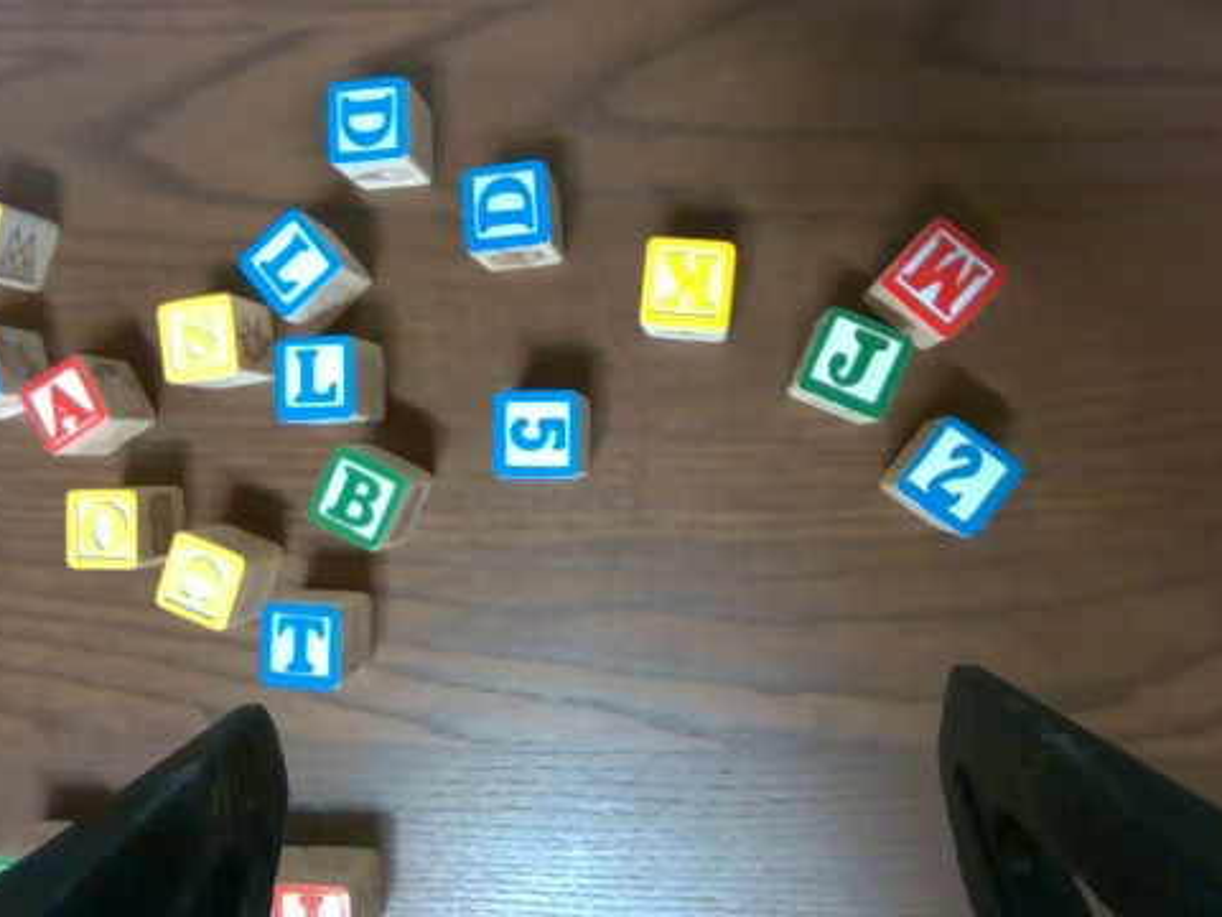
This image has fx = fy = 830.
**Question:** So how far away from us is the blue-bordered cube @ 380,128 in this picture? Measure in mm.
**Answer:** 295 mm

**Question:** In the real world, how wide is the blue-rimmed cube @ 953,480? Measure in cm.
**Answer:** 3.4 cm

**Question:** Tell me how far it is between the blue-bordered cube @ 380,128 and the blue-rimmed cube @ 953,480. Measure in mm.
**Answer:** 231 mm

